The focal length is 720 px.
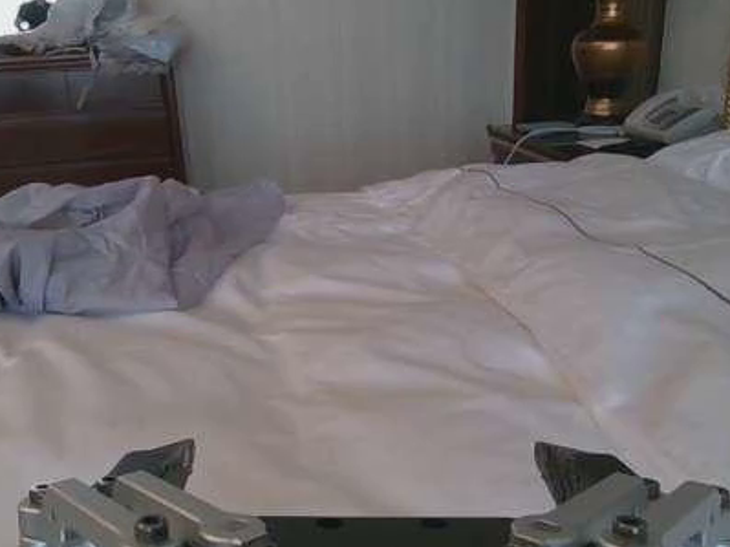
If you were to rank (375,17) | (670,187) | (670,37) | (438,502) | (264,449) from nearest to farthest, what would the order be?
1. (438,502)
2. (264,449)
3. (670,187)
4. (670,37)
5. (375,17)

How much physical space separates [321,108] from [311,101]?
0.05m

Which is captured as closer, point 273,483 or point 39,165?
point 273,483

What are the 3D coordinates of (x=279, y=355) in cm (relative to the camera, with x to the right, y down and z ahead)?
(-8.9, 8.6, 74.1)

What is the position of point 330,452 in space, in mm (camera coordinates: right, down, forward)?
(-27, 141, 559)

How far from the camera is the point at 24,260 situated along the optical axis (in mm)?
850

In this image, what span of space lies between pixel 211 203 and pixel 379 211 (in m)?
0.33

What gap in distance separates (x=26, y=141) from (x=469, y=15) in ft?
6.55

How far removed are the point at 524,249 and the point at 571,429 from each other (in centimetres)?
34.9

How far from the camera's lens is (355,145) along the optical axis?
341.4 centimetres

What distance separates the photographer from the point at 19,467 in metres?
0.55

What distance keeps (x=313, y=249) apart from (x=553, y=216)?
0.36 meters

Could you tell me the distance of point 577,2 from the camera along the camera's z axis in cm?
314.8

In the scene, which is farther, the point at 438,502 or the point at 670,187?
the point at 670,187

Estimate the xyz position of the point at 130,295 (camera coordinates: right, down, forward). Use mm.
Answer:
(-288, 27, 870)

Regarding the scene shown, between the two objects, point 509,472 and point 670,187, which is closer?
point 509,472

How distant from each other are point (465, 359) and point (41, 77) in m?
2.46

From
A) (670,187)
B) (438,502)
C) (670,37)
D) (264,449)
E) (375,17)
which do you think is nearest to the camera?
(438,502)

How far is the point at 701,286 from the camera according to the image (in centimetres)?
72.3

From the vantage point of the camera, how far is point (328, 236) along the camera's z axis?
3.953 feet

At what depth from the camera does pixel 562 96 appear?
329.1 cm

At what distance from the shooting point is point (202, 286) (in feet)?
3.04

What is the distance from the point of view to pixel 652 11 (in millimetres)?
2230
